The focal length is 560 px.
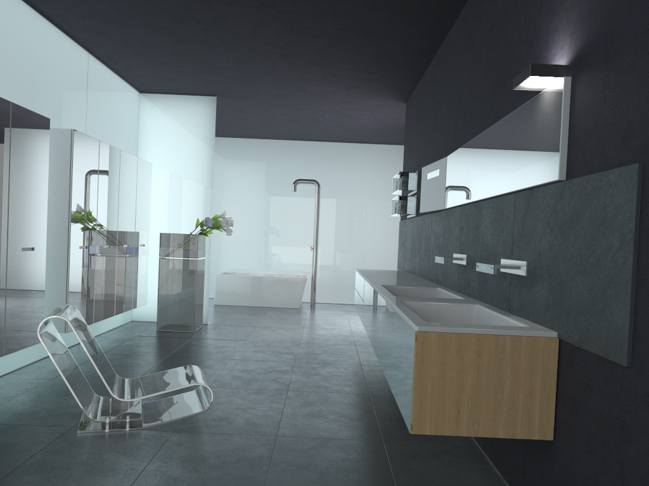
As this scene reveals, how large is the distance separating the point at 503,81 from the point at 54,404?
444cm

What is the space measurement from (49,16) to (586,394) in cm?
635

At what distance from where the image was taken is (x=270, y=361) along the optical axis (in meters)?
6.81

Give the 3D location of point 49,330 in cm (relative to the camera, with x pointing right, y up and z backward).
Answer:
(-214, -58, -436)

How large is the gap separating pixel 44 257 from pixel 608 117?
5.08 meters

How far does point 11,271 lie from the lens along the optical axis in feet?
16.3

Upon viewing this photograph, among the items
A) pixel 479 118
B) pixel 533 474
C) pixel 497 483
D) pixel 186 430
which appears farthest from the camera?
pixel 479 118

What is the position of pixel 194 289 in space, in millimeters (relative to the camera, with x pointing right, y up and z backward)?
(-1976, -521, -8525)

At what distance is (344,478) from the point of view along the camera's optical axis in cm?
355

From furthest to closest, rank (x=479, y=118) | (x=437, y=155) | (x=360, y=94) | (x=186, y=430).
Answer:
(x=360, y=94) → (x=437, y=155) → (x=479, y=118) → (x=186, y=430)

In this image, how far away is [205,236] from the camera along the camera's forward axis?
29.6 ft

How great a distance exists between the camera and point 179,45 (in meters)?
6.86

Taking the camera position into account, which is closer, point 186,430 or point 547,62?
point 547,62

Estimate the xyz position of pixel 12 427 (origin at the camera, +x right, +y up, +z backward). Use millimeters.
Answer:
(-2325, -1285, -4185)

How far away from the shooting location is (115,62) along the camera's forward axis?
25.1ft

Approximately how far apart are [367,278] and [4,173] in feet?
12.2

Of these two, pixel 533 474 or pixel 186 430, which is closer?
pixel 533 474

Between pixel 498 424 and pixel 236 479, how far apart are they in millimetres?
1633

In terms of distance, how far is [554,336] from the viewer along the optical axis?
9.39 ft

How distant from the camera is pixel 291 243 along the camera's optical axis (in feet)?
43.1

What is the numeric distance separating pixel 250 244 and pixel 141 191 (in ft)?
16.2

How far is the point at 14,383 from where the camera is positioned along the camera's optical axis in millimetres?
5362
